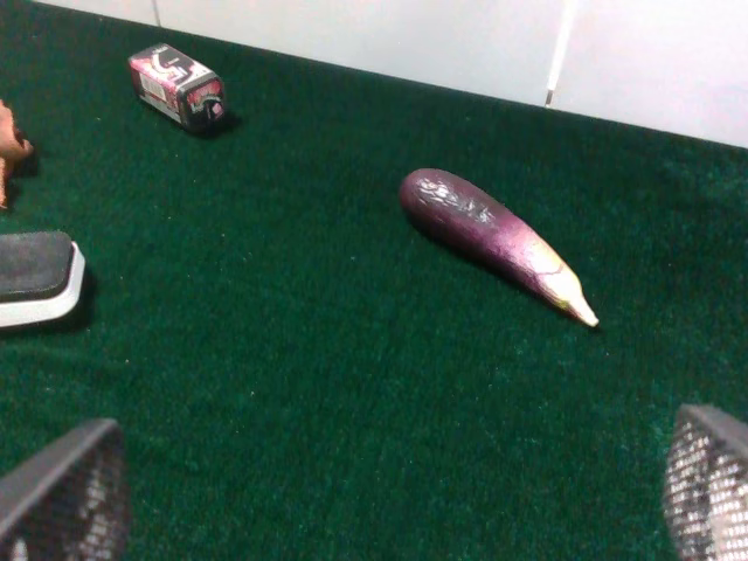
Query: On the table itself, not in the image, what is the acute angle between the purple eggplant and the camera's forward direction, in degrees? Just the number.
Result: 53
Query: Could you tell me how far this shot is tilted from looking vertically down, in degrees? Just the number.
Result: 42
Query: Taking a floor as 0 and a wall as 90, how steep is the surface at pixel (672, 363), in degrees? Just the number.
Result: 0
